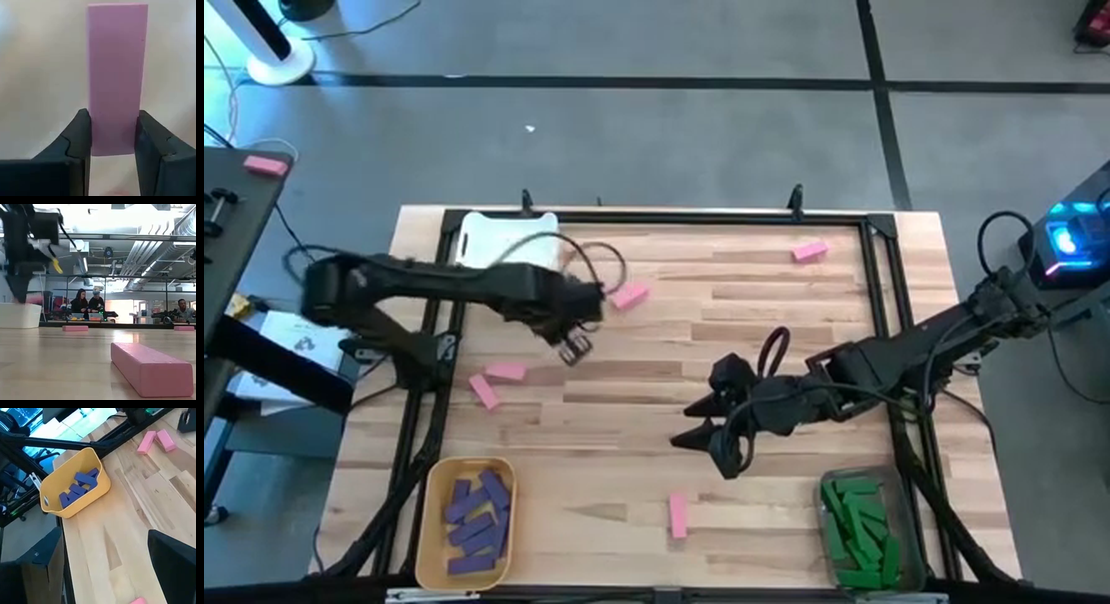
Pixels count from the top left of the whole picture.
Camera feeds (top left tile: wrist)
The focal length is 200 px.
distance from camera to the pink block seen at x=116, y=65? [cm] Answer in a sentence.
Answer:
In this image, the depth of the pink block seen at x=116, y=65 is roughly 8.6 cm.
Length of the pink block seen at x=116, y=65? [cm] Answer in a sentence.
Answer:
The longest measurement of the pink block seen at x=116, y=65 is around 6.8 cm.
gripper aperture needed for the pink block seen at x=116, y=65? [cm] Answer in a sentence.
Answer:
For the pink block seen at x=116, y=65, the width is 2.3 cm.
